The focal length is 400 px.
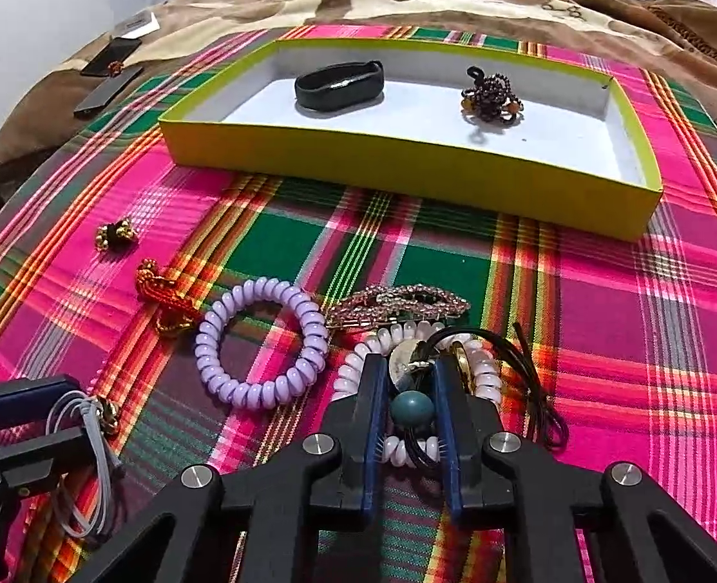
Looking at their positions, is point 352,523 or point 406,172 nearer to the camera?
point 352,523

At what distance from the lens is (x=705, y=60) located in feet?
1.440

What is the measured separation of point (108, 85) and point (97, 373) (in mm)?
663

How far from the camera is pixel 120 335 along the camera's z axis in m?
0.155

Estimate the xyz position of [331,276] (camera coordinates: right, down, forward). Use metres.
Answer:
(-0.011, -0.006, 0.165)

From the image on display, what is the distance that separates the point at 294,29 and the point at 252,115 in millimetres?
248

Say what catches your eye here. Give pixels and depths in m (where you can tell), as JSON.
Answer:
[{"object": "white coil bracelet", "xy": [355, 367]}, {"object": "teal bead", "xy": [413, 407], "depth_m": 0.112}, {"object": "black band", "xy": [339, 85]}, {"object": "purple coil bracelet", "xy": [261, 344]}, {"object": "yellow box", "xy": [410, 164], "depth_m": 0.174}, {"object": "red knot ornament", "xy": [165, 296], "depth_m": 0.143}]

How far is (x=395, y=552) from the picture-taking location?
0.323ft

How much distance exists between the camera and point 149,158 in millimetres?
244

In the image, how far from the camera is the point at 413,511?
0.106 meters

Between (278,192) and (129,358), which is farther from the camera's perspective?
(278,192)

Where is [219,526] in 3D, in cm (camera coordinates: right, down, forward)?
(-2.9, 4.7, 6.6)

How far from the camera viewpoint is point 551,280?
5.98 inches

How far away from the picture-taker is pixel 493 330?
14.1 cm

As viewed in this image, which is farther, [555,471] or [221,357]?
[221,357]

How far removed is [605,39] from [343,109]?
2.098 feet

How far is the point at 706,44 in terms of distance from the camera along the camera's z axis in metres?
0.466

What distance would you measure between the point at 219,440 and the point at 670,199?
25.9cm
